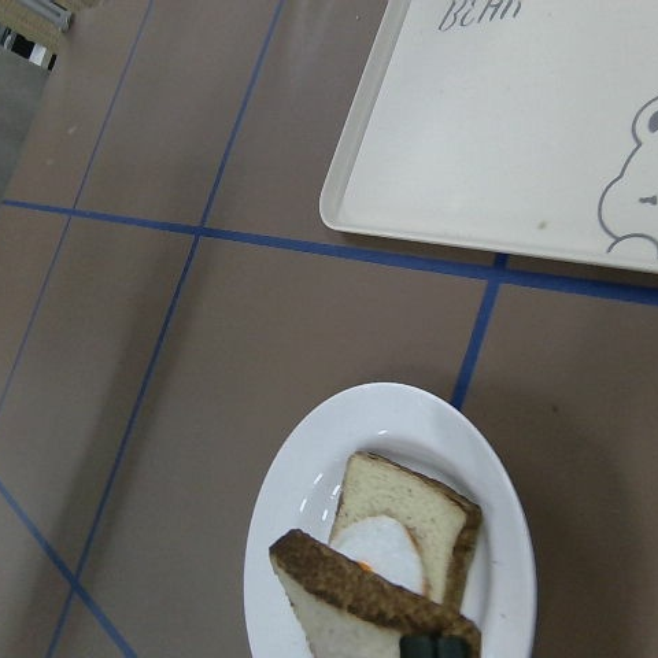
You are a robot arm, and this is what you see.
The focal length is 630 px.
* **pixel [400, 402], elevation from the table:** 3.3 cm
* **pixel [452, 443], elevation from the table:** 2.9 cm
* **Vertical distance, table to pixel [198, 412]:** 0.0 cm
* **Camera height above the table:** 34.0 cm
